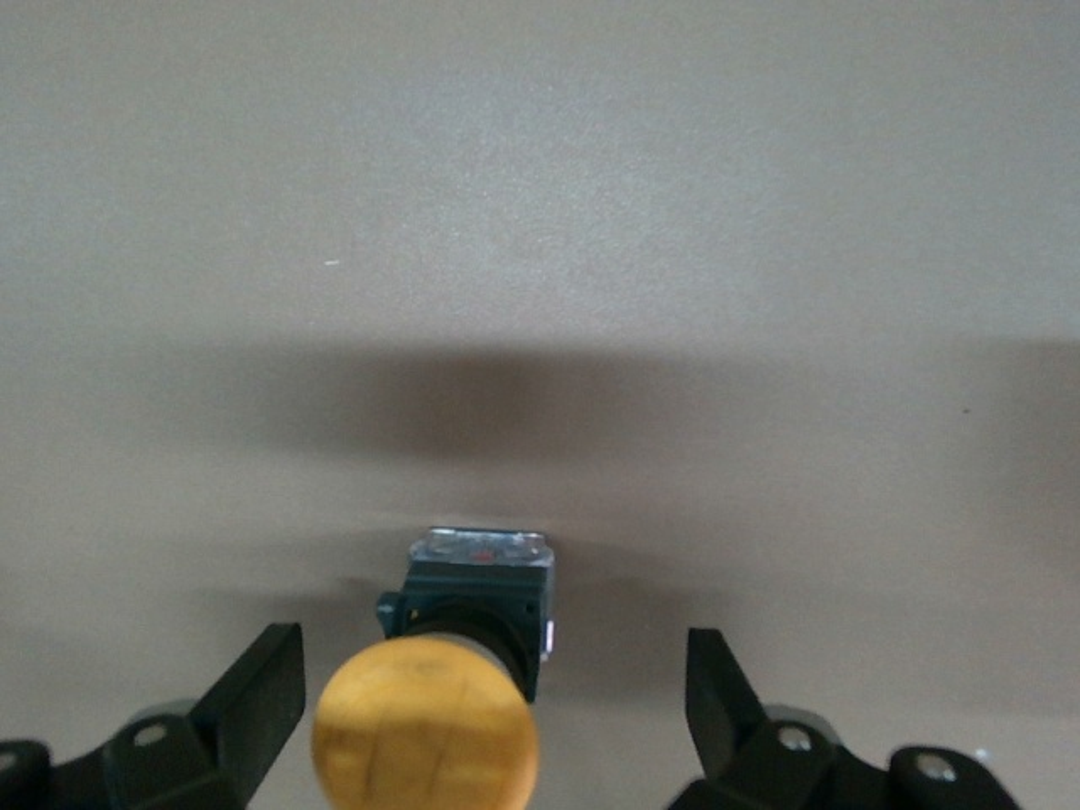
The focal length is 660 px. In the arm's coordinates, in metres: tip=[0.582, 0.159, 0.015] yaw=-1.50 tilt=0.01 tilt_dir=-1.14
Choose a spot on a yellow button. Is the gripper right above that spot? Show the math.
Yellow button: at (426, 726)
Where the gripper would land: (501, 645)
Error right in the image ≈ -0.009 m
Error up in the image ≈ 0.016 m (measured parallel to the ground, though from here the point appears below the landing spot)
Image right, in the arm's axes = (cos(yaw), sin(yaw)) = (cos(-1.50), sin(-1.50)) = (0.071, -0.997)
Image up, in the arm's axes = (-sin(yaw), cos(yaw)) = (0.997, 0.071)
Move = error right × image right + error up × image up = -0.009 × (0.071, -0.997) + 0.016 × (0.997, 0.071) = (0.015, 0.010) m
Target = tip + move = (0.582, 0.159) + (0.015, 0.010) = (0.597, 0.169) m
Distance to move = √(0.015² + 0.010²) = 0.018 m
Lined up (within 0.02 m)? 0.018 < 0.02, so yes
